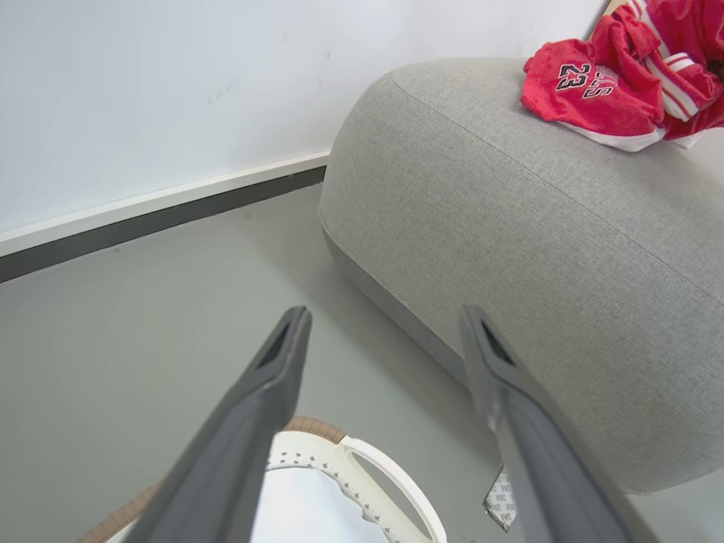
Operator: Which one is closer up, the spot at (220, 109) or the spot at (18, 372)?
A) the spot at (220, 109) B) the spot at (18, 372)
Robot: B) the spot at (18, 372)
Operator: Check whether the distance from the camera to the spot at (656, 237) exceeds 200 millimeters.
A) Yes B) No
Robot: A) Yes
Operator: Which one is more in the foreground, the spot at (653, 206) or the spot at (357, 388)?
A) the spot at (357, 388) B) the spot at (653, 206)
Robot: B) the spot at (653, 206)
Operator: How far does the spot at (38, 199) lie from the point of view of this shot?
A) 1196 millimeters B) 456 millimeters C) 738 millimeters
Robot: B) 456 millimeters
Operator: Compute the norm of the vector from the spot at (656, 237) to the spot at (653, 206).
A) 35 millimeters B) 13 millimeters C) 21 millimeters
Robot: A) 35 millimeters
